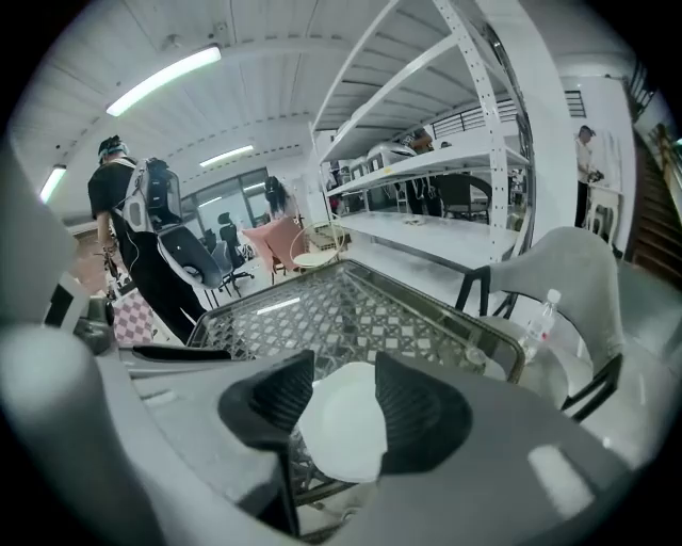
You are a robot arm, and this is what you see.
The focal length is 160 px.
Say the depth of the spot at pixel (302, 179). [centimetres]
440.4cm
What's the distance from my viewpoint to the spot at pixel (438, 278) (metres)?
1.215m
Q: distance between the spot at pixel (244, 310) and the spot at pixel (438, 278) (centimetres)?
134.2cm
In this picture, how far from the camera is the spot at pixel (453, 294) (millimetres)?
997mm
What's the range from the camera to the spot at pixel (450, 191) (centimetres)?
111.2cm
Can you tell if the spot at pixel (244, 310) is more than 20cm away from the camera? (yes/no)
yes
